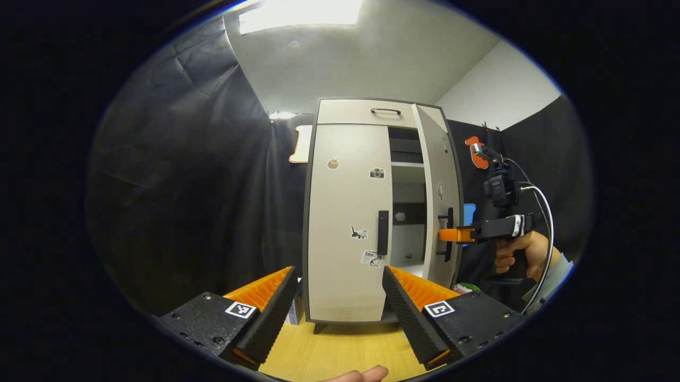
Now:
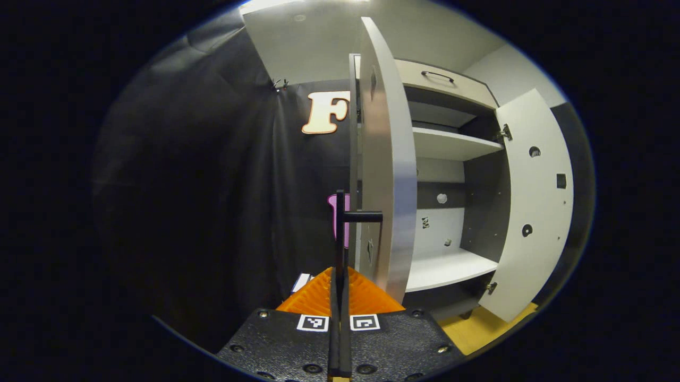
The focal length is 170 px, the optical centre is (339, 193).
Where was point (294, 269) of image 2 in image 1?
hidden
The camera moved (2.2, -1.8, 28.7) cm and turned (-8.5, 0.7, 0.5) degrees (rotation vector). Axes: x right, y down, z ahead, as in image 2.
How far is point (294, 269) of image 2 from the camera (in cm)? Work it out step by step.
Match in image 1: hidden, so can't triangulate
Depth by eye ~ 73.1 cm
